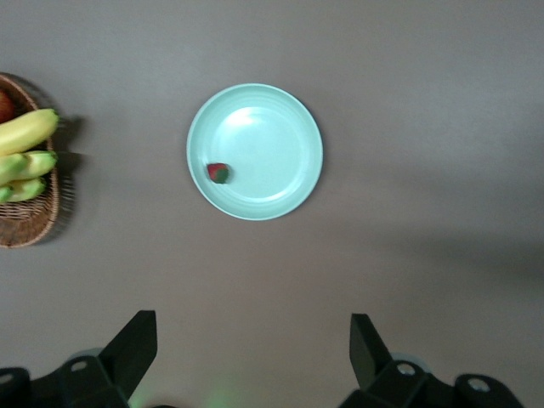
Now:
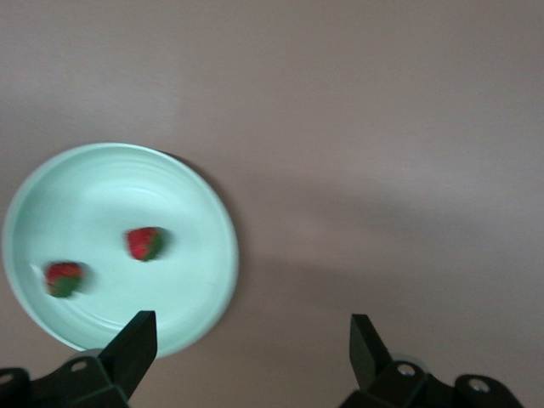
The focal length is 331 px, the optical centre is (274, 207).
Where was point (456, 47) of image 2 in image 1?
out of view
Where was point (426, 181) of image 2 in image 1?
[448, 97]
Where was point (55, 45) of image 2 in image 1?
[207, 27]
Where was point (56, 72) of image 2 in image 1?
[208, 44]
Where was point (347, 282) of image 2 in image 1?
[393, 170]
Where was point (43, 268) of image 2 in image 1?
[204, 166]
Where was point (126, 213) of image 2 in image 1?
[251, 130]
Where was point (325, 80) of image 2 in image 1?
[375, 32]
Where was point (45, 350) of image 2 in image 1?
[203, 220]
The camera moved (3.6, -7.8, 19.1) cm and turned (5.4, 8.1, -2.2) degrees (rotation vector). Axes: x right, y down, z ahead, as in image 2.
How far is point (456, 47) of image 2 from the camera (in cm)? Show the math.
Match in image 1: out of view, so can't triangulate
Estimated depth ≈ 30.2 cm
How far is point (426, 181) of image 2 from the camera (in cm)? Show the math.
Match in image 1: (448, 97)
Lens distortion: small
Without the rotation = (448, 97) rotated by (-5.4, -8.1, 2.2) degrees = (392, 141)
Disparity in y = 141 − 181 = -40 px
Pixels from centre = 141 − 207 = -66 px
Depth = (focal length × move down − pixels from centre × move ahead) ÷ disparity = (331 × (-7.8) − (-66) × 19.1) ÷ (-40) = (-2581.8 − (-1260.6)) ÷ (-40) = -1321.2 ÷ (-40) = 33.0 cm
